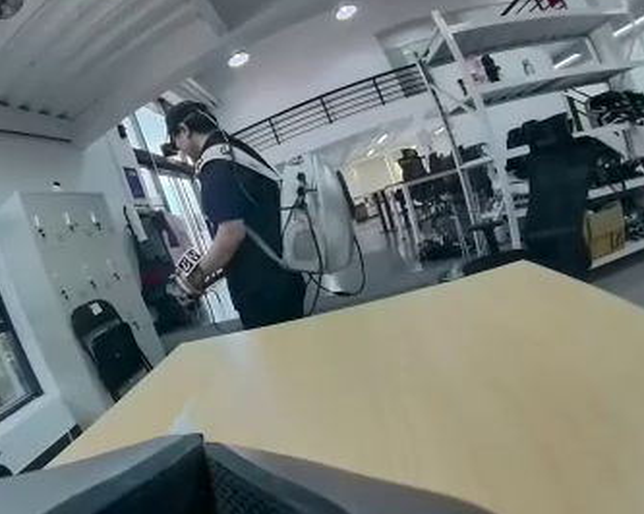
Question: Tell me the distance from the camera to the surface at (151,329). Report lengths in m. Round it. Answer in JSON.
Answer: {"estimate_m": 2.1}

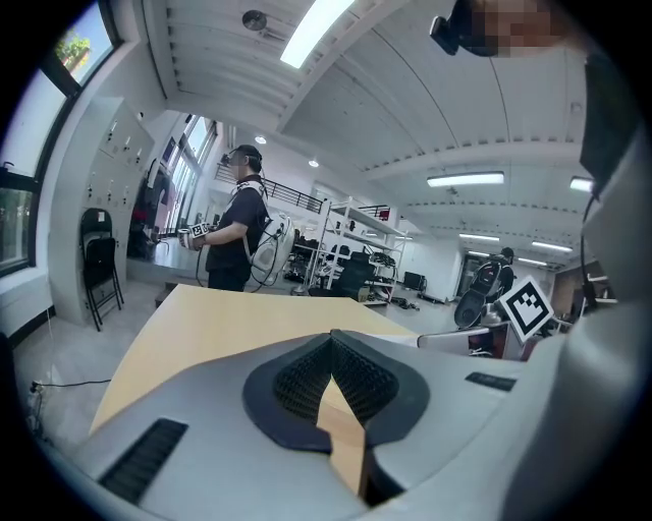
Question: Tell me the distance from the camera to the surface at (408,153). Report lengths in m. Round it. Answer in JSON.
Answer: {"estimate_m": 2.0}

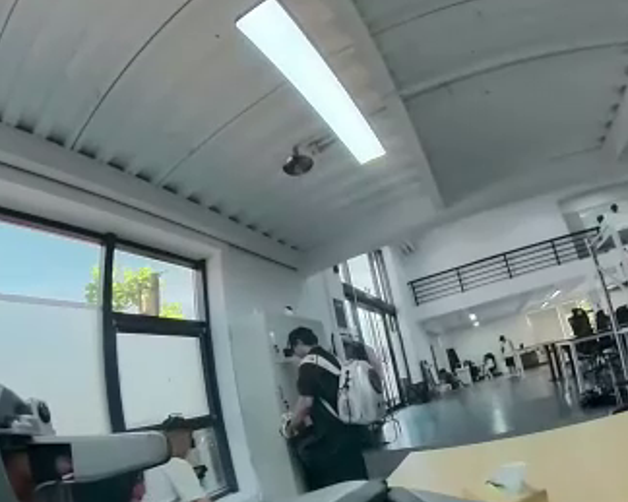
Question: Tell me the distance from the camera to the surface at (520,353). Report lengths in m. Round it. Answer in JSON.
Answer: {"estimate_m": 3.8}

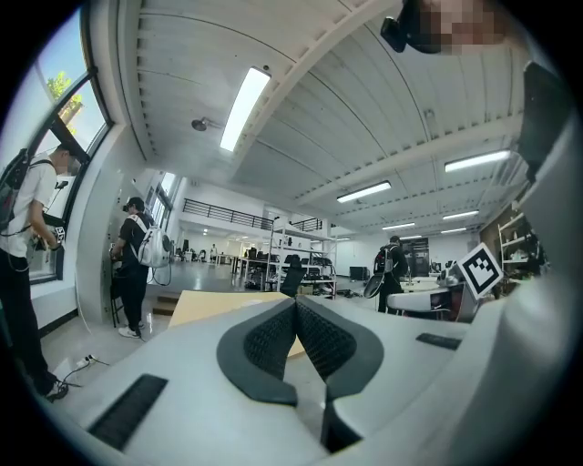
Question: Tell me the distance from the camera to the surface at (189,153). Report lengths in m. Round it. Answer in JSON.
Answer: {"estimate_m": 2.0}

